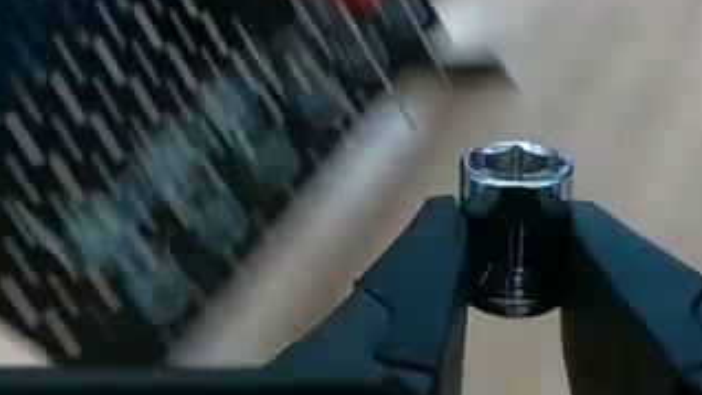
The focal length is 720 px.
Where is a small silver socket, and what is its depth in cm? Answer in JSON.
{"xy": [515, 219], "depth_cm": 9.5}
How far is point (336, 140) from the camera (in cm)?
42.5
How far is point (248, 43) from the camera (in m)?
0.380
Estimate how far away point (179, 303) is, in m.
0.370
